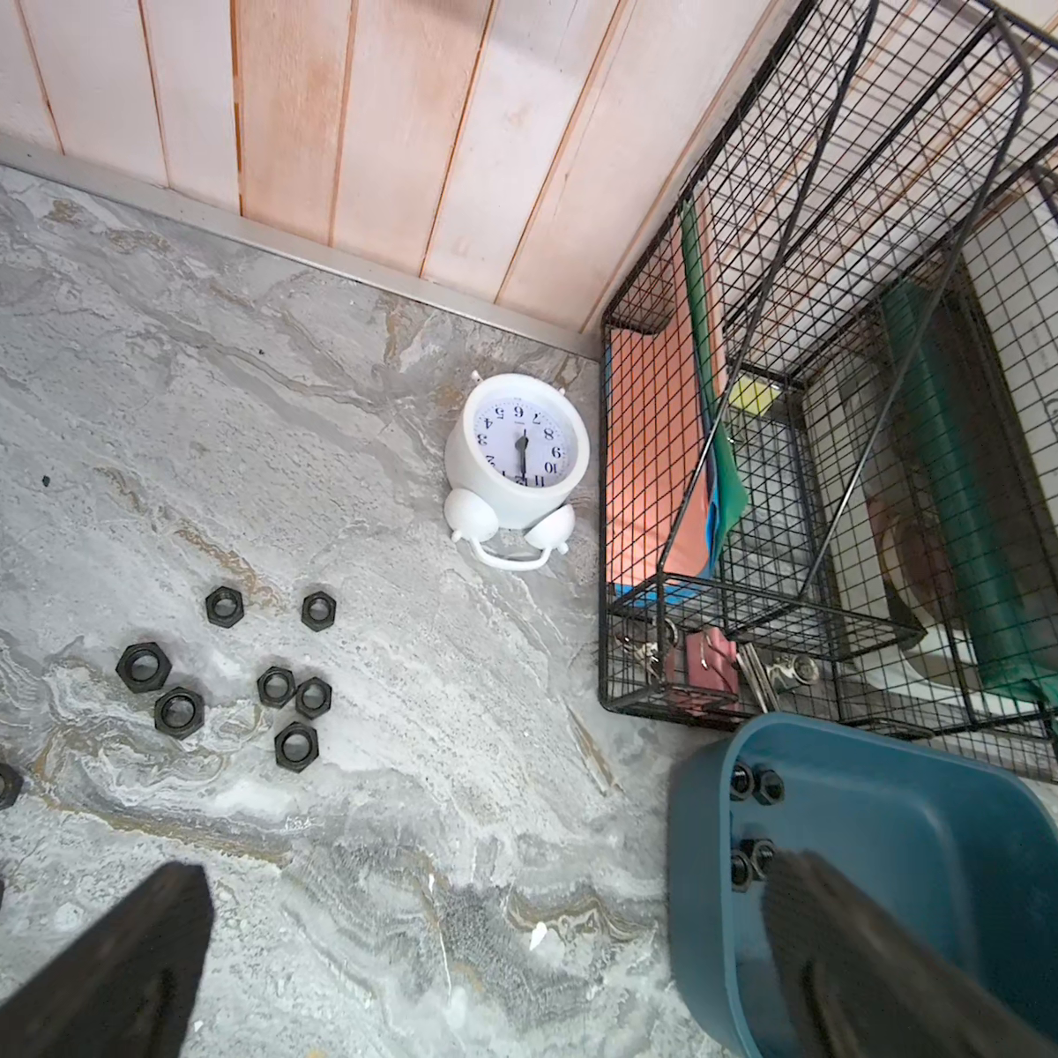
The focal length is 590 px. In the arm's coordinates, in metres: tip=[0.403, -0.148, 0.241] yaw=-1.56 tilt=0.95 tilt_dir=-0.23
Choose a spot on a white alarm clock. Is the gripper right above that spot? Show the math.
White alarm clock: pixel (517, 458)
Going straight down, the gripper lands at: (344, 853)
Offset right in the image ≈ 0.084 m
Offset up in the image ≈ 0.209 m
Image right, in the arm's axes = (cos(yaw), sin(yaw)) = (cos(-1.56), sin(-1.56)) = (0.011, -1.000)
Image up, in the arm's axes = (-sin(yaw), cos(yaw)) = (1.000, 0.011)
Move = offset right · image right + offset up · image up = 0.084 · (0.011, -1.000) + 0.209 · (1.000, 0.011) = (0.210, -0.082) m
Target = tip + move = (0.403, -0.148) + (0.210, -0.082) = (0.613, -0.230) m
Length of the move = √(0.210² + (-0.082)²) = 0.225 m
Lined up (within 0.02 m)? 0.225 ≥ 0.02, so no
